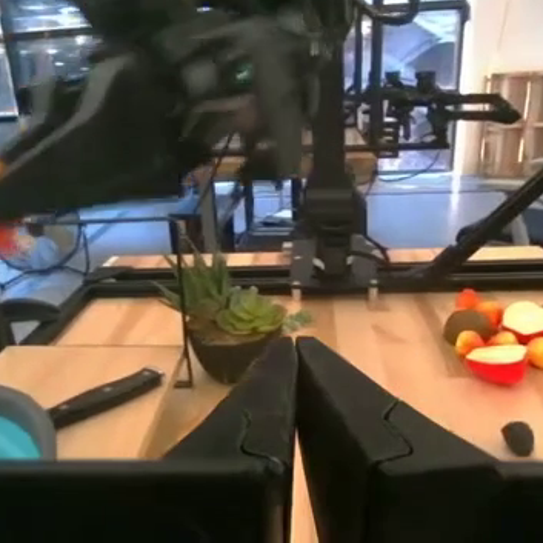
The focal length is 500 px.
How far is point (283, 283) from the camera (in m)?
0.73
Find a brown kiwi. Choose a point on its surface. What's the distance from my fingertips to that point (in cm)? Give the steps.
Where the fingertips would meet: pixel (301, 358), depth ≈ 11.0 cm
Brown kiwi: pixel (465, 320), depth ≈ 56.6 cm
Ahead = object depth - fingertip depth = 56.6 - 11.0 = 45.6 cm
Right of the fingertips ≈ 22.9 cm
Down from the fingertips ≈ 3.8 cm
Distance = sqrt(ahead^2 + right^2 + down^2) = sqrt(45.6^2 + 22.9^2 + 3.8^2) = 51.2 cm
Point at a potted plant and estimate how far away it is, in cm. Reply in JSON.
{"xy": [237, 320], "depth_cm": 51.0}
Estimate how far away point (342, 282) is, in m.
0.71
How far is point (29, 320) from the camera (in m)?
0.64
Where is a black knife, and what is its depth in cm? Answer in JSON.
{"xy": [103, 397], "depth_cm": 41.6}
